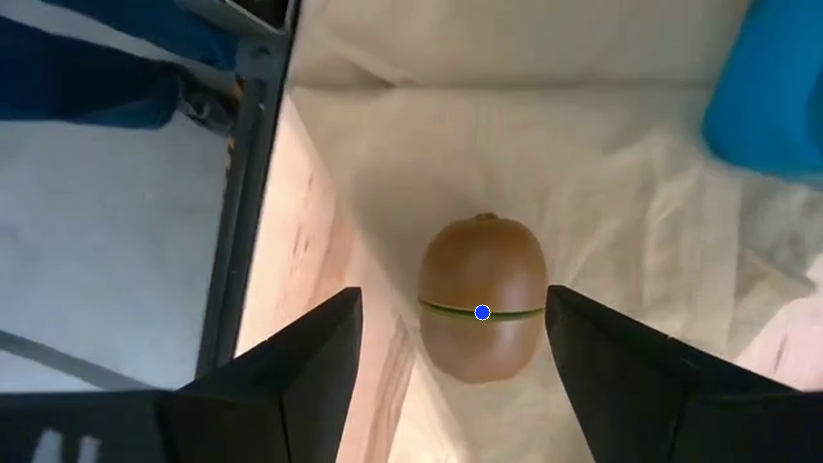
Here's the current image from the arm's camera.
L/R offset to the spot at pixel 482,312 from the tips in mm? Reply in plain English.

Probably 11 mm to the right.

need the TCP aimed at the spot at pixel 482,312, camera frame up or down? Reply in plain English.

That's a move down.

